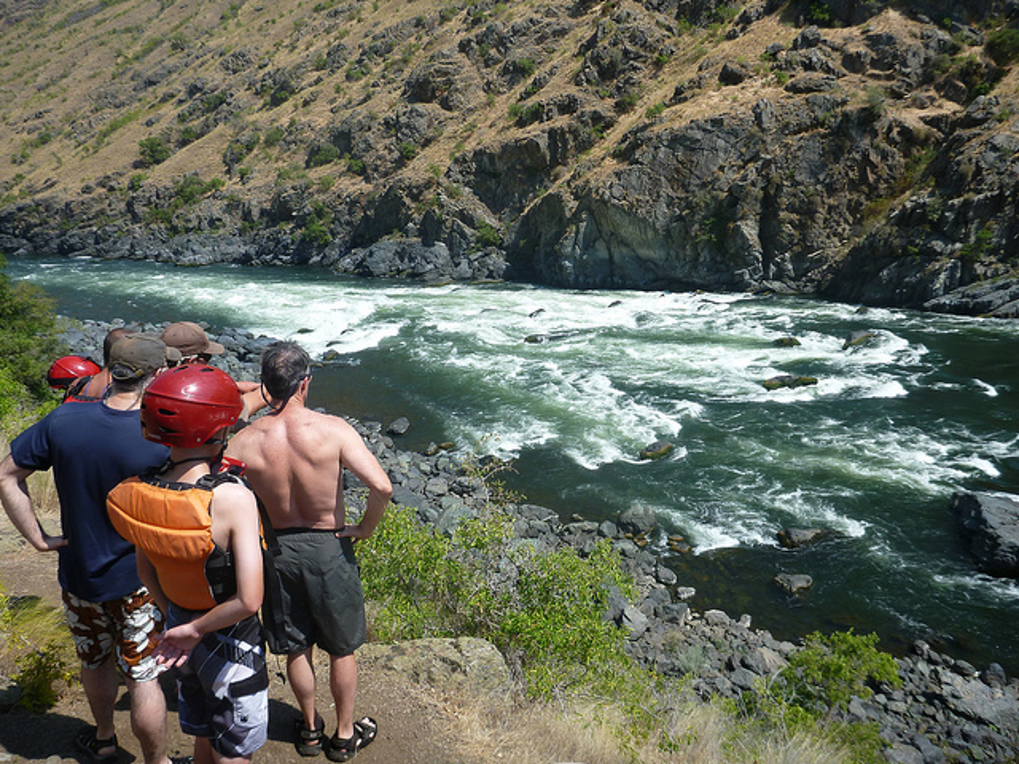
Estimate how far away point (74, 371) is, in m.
4.102
